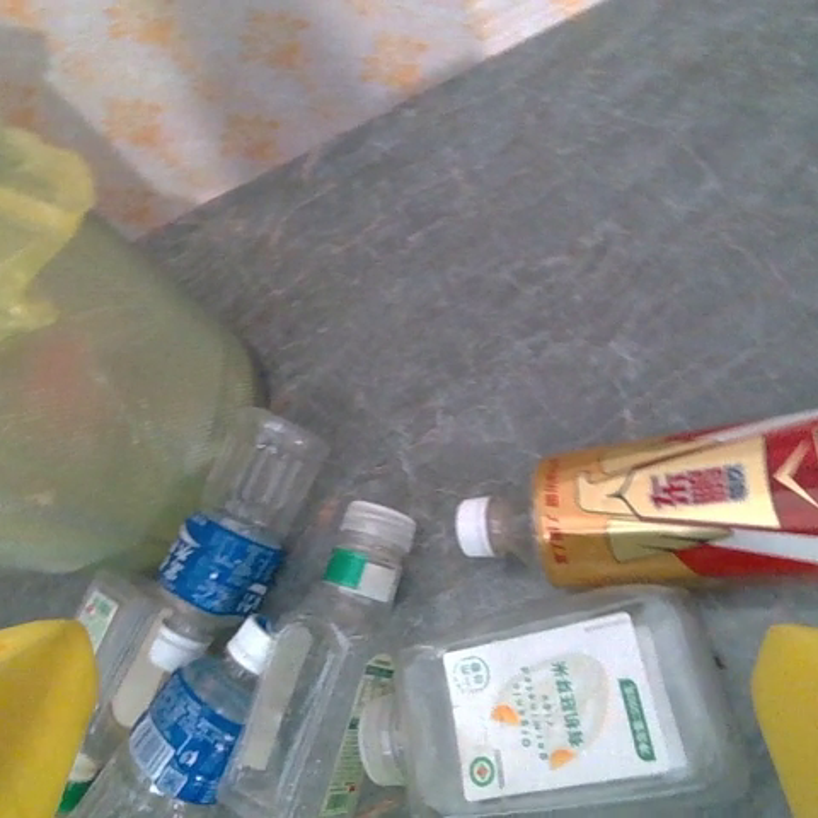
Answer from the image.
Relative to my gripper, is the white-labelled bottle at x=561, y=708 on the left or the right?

Right!

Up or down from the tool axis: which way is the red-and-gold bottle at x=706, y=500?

To aim directly at the red-and-gold bottle at x=706, y=500, the end effector must shift, in its own frame, down.

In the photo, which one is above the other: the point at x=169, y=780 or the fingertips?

The fingertips appear above the point at x=169, y=780 in the photo.

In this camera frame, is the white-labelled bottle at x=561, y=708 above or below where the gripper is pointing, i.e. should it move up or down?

Shift down, then it points at the white-labelled bottle at x=561, y=708.

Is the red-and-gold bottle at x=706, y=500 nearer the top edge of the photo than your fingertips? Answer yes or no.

Yes.

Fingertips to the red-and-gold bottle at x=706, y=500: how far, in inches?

Looks like 8.3 inches.

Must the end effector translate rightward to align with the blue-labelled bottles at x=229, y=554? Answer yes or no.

no

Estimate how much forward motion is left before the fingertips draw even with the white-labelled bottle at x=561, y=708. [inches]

4.9 inches along the approach axis.

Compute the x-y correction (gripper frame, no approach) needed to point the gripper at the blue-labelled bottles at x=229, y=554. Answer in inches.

The alignment correction needed for the blue-labelled bottles at x=229, y=554 in the gripper's frame is 4.4 inches left and 6.8 inches down.

